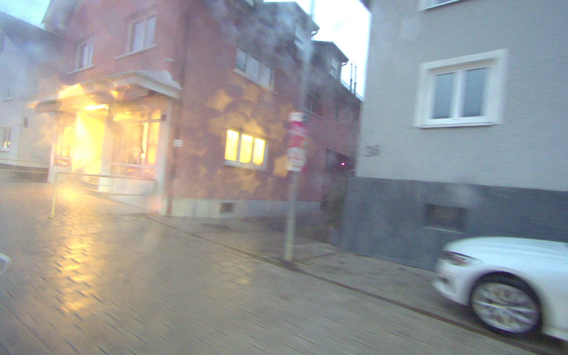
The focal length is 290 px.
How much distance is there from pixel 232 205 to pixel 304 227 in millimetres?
2824

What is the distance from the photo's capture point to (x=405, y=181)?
600 centimetres

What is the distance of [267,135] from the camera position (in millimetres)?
12024

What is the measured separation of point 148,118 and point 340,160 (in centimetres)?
1388

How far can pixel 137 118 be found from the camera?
928 centimetres

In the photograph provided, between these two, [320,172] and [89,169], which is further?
[320,172]

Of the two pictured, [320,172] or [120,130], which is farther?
[320,172]

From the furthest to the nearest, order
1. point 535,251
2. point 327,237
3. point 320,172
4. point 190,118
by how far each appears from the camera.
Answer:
point 320,172, point 327,237, point 190,118, point 535,251

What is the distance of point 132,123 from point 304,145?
6823 millimetres

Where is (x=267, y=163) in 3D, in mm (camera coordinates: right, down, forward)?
(-741, -891, 12273)

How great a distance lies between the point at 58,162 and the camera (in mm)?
12626

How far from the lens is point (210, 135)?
9.56 m

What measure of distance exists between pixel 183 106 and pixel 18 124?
43.2ft

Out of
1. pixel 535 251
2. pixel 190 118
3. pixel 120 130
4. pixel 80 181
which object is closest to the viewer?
pixel 535 251

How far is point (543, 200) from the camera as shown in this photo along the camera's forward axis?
15.1ft

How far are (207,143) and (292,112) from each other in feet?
16.2

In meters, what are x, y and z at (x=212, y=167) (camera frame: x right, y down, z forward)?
(-2.44, -0.58, 9.75)

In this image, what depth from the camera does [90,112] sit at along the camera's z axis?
11.2 metres

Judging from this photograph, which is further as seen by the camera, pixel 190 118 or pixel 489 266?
pixel 190 118

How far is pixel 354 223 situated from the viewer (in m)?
6.68

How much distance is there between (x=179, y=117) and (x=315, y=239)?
5329mm

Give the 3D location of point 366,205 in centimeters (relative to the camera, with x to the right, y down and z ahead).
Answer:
(181, 43, 654)

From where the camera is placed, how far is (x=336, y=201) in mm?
7854
